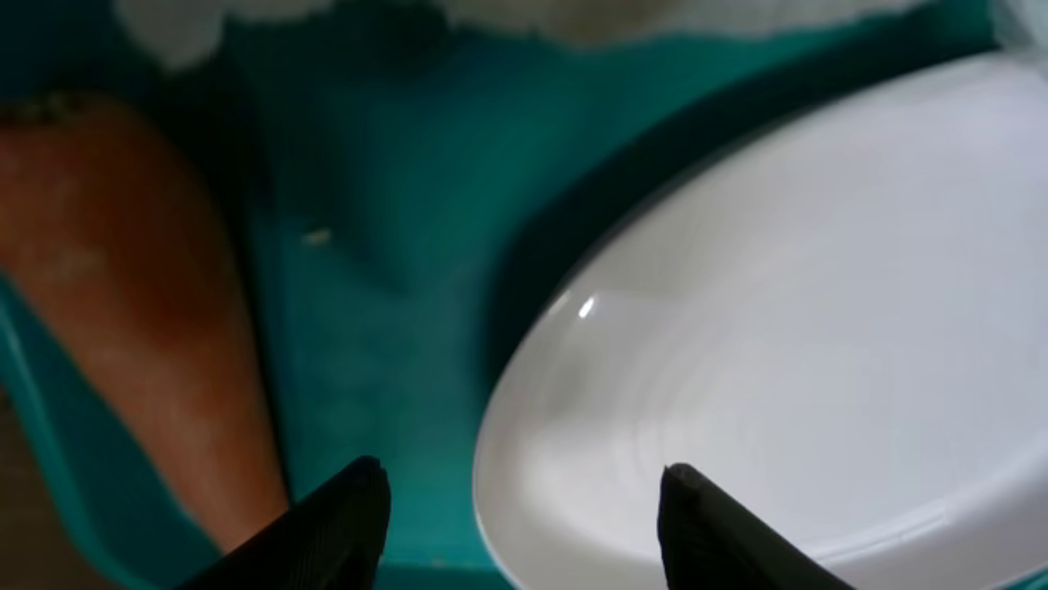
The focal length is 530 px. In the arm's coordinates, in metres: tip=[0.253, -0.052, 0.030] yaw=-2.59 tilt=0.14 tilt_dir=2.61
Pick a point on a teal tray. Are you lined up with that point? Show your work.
Teal tray: pixel (460, 146)
Spot straight below the gripper: (512, 372)
Gap right in the image: about -0.009 m
Gap up in the image: about 0.050 m
Image right, in the arm's axes = (cos(yaw), sin(yaw)) = (cos(-2.59), sin(-2.59)) = (-0.852, -0.524)
Image up, in the arm's axes = (-sin(yaw), cos(yaw)) = (0.524, -0.852)
Move = gap right * image right + gap up * image up = -0.009 * (-0.852, -0.524) + 0.050 * (0.524, -0.852) = (0.034, -0.038) m
Target = tip + move = (0.253, -0.052) + (0.034, -0.038) = (0.287, -0.090) m
Distance to move = sqrt(0.034^2 + (-0.038)^2) = 0.051 m
Lined up (within 0.02 m)? 0.051 >= 0.02, so no
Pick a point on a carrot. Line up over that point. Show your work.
Carrot: pixel (118, 264)
Spot straight below the gripper: (512, 372)
Gap right in the image: about -0.059 m
Gap up in the image: about 0.041 m
Image right, in the arm's axes = (cos(yaw), sin(yaw)) = (cos(-2.59), sin(-2.59)) = (-0.852, -0.524)
Image up, in the arm's axes = (-sin(yaw), cos(yaw)) = (0.524, -0.852)
Move = gap right * image right + gap up * image up = -0.059 * (-0.852, -0.524) + 0.041 * (0.524, -0.852) = (0.072, -0.004) m
Target = tip + move = (0.253, -0.052) + (0.072, -0.004) = (0.325, -0.056) m
Distance to move = sqrt(0.072^2 + (-0.004)^2) = 0.072 m
Lined up before the move (within 0.02 m)? 0.072 >= 0.02, so no
